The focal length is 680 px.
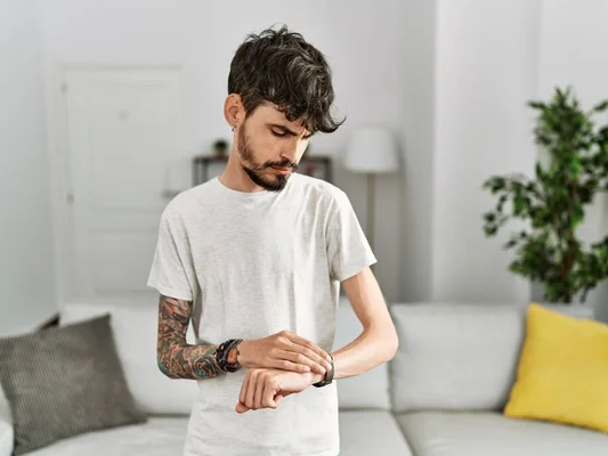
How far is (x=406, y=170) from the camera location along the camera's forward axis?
5055 mm

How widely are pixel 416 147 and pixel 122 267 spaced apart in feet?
8.81

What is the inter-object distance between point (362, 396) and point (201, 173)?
3.30 metres

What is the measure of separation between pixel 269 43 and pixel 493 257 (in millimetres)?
3075

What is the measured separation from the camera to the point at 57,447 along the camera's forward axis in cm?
235

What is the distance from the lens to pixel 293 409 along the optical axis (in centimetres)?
112

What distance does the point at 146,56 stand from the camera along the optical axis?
5485mm

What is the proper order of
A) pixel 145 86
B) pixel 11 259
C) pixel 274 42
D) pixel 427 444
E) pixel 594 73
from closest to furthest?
pixel 274 42
pixel 427 444
pixel 594 73
pixel 11 259
pixel 145 86

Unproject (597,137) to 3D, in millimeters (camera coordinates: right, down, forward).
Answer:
(1301, -402, 2985)

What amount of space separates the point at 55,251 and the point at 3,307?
3.95ft

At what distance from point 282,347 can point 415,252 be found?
3708 millimetres

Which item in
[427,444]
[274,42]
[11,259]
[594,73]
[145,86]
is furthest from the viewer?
[145,86]

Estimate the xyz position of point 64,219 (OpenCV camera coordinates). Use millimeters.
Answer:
(-1990, -71, 5684)

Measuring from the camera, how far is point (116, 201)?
5.64m

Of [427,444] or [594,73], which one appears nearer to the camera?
[427,444]

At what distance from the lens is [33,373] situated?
7.90ft

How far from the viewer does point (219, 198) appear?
3.68 ft

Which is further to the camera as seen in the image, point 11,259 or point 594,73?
point 11,259

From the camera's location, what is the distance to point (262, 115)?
1018 millimetres

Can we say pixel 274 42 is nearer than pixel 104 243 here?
Yes

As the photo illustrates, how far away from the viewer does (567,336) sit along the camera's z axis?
2608mm

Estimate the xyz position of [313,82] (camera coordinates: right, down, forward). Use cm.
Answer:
(1, -21, 100)

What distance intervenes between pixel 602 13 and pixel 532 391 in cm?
201
